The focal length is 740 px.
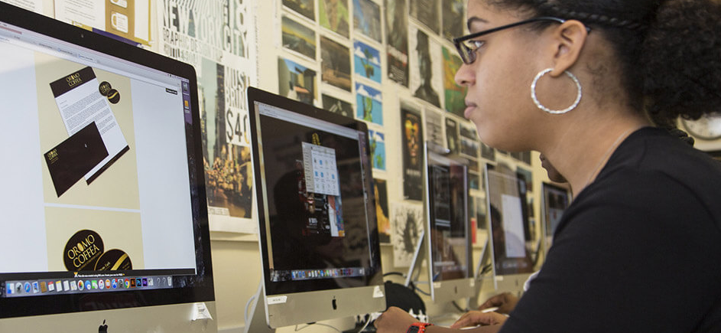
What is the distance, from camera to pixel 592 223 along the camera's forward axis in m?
0.76

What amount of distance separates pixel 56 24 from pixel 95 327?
0.43 m

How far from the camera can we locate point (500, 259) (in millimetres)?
2841

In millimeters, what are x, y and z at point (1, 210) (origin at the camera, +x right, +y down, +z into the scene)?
(-451, 56, 897)

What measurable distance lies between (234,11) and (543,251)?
249 cm

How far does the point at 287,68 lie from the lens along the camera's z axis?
2211 millimetres

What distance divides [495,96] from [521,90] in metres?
0.04

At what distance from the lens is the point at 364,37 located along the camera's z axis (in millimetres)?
2746

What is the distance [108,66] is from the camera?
3.67ft

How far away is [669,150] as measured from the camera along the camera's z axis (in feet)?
2.70

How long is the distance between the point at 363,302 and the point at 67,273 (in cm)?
95

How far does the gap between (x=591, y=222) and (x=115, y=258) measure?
0.66m

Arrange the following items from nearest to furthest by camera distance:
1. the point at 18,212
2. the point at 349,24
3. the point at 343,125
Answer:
1. the point at 18,212
2. the point at 343,125
3. the point at 349,24

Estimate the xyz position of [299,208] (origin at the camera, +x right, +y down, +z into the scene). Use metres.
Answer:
(-0.13, 0.09, 1.62)

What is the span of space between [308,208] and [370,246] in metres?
0.32

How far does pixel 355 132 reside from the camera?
6.39 ft

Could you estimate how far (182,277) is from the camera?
3.91ft

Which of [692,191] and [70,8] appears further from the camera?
[70,8]

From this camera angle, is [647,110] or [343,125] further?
[343,125]

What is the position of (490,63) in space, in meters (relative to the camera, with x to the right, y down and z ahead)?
(0.18, -0.14, 1.03)

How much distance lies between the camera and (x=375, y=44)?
284 centimetres

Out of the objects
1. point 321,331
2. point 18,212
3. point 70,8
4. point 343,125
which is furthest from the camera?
point 321,331
